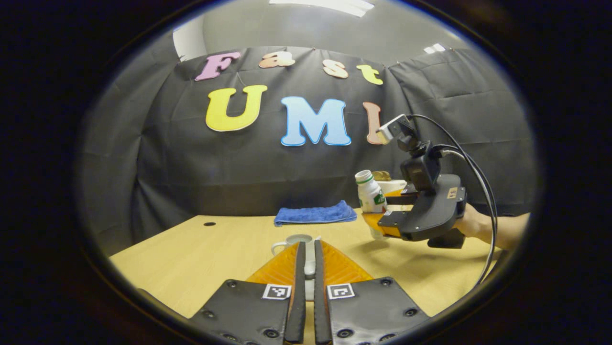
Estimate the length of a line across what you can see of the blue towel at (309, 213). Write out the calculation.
True size ≈ 35.5 cm
Edges: (276, 216), (353, 210)
Apparent size = √((353 − 276)² + (216 − 210)²) = 77 px
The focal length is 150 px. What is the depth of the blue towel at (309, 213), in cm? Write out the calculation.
Depth = focal length × true size ÷ apparent size = 150 × 35.5 ÷ 77 = 69.2 cm
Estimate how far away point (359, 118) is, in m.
0.848
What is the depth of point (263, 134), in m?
0.725
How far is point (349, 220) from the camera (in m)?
0.625
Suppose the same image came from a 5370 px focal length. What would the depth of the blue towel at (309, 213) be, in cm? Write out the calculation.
Depth = focal length × true size ÷ apparent size = 5370 × 35.5 ÷ 77 = 2475.8 cm
